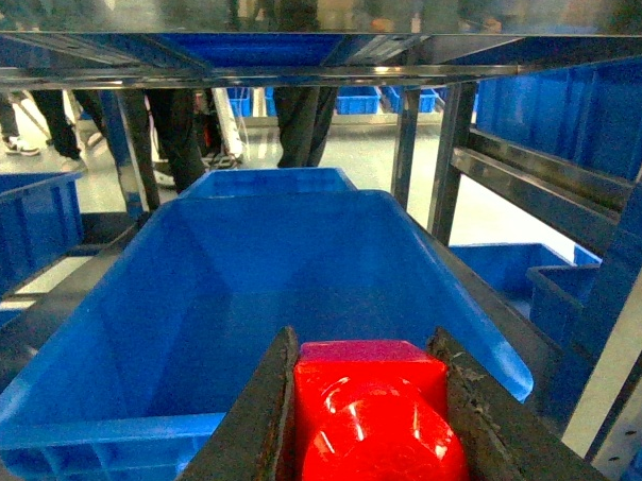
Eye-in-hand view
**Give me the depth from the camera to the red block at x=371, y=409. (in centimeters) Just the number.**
7.0

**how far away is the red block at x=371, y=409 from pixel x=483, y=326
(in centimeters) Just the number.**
27.9

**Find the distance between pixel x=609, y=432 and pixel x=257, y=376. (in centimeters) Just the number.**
50.2

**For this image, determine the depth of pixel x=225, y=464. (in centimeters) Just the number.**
6.1

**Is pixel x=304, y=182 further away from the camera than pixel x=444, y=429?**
yes

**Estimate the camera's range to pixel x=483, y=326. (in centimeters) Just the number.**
32.2

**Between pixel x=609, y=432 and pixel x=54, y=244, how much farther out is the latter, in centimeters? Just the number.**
54.1

